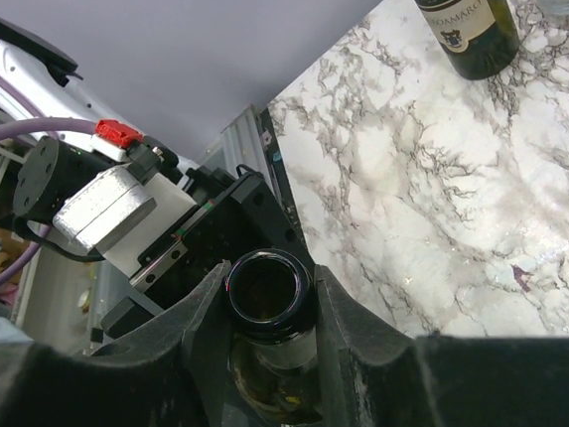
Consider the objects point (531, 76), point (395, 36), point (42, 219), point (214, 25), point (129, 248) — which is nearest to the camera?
point (129, 248)

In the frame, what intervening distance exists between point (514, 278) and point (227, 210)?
0.276m

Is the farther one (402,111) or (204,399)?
(402,111)

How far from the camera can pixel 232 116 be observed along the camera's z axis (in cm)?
81.2

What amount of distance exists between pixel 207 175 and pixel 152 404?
0.457 metres

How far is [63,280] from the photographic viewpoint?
6.754ft

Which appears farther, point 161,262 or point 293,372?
point 161,262

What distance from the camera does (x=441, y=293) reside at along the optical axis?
0.389 metres

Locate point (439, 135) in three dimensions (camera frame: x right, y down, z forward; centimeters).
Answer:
(18.8, -9.5, 47.0)

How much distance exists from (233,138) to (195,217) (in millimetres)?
587

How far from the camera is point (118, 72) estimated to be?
700mm

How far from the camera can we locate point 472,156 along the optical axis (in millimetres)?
429

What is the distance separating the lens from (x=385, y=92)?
56.1 cm

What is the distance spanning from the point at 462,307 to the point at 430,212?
0.114 meters

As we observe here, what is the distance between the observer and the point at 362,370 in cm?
5.2

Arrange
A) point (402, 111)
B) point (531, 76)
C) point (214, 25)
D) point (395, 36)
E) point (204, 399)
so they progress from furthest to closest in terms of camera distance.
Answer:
point (214, 25) → point (395, 36) → point (402, 111) → point (531, 76) → point (204, 399)

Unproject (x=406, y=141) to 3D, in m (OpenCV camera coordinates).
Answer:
(0.158, -0.093, 0.500)

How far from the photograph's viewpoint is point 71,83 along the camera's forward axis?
0.477 metres

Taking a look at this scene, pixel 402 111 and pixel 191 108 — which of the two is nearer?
pixel 402 111

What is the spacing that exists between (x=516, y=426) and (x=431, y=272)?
1.325 ft

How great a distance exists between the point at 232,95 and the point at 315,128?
0.226 meters

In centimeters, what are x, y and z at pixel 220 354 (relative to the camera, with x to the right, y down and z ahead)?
(-1.9, 4.2, 11.5)

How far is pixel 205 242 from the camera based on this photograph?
239 millimetres
